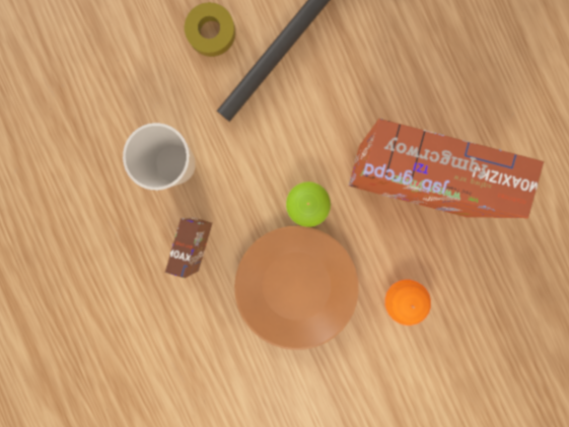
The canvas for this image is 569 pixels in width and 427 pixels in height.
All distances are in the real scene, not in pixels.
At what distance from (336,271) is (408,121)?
236 millimetres

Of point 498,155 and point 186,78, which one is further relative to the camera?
point 186,78

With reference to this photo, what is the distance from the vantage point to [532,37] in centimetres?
70.8

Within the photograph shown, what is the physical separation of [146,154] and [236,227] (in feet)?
0.526

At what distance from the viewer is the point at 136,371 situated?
73.4 cm

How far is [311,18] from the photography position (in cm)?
70.4

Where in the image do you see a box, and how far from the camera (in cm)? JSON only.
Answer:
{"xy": [188, 246], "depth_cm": 64.6}

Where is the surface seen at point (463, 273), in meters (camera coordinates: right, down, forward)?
(0.253, 0.085, 0.712)

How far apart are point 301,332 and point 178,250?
0.691 feet

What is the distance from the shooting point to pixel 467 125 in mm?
712

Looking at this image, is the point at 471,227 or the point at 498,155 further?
the point at 471,227

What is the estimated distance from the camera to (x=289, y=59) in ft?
2.377

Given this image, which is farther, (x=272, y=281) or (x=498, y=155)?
(x=272, y=281)

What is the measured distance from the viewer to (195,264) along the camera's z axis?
2.259 feet

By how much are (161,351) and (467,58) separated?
0.605m

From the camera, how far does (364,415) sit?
71.8 cm

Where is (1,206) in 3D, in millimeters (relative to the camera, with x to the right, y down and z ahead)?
(-414, -10, 745)

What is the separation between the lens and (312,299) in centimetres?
71.8

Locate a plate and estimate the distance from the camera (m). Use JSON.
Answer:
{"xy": [296, 287], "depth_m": 0.719}
